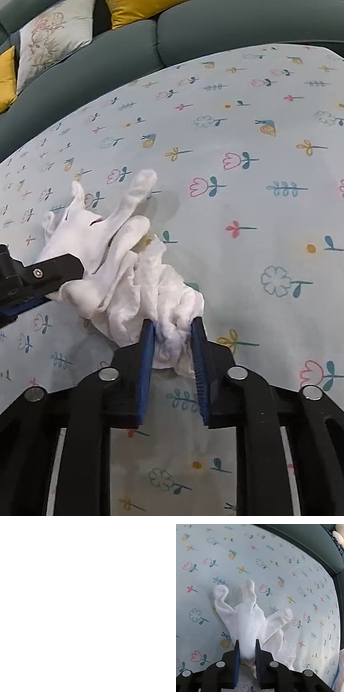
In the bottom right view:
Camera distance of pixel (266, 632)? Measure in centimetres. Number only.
13.4
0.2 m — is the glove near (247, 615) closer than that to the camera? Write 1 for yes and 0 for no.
1
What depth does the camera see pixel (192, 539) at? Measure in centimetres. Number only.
14.6
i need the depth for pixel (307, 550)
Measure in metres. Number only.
0.591
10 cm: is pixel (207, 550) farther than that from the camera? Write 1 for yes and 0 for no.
1
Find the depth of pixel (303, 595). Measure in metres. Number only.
0.219
